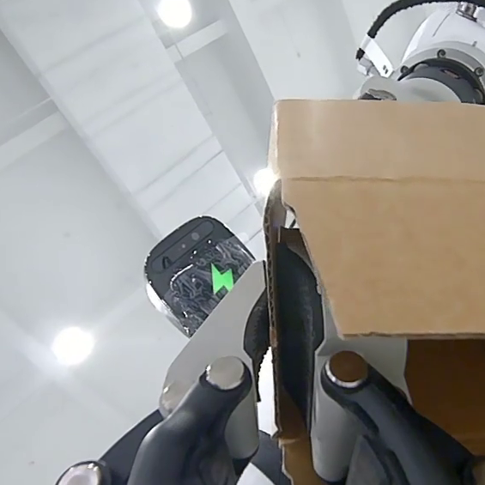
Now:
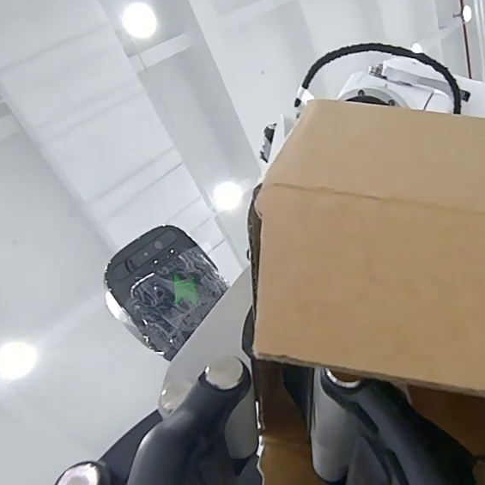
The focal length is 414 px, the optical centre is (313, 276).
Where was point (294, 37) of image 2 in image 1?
[329, 15]
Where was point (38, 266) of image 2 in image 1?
[91, 256]
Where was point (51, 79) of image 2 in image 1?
[94, 75]
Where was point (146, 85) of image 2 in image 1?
[184, 75]
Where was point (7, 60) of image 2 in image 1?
[52, 59]
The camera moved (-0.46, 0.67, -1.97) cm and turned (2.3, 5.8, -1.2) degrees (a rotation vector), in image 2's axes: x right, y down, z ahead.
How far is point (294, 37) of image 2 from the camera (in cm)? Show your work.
In image 1: (329, 15)
Lens distortion: too large to triangulate
Depth ~ 420.4 cm
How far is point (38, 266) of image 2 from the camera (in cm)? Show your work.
In image 1: (91, 256)
Lens distortion: small
With the camera's turn undone = (91, 256) rotated by (-2.3, -5.8, 1.2) degrees = (34, 267)
Disparity in x = 34 - 38 = -4 px, too small to triangulate
Depth ~ 340.2 cm
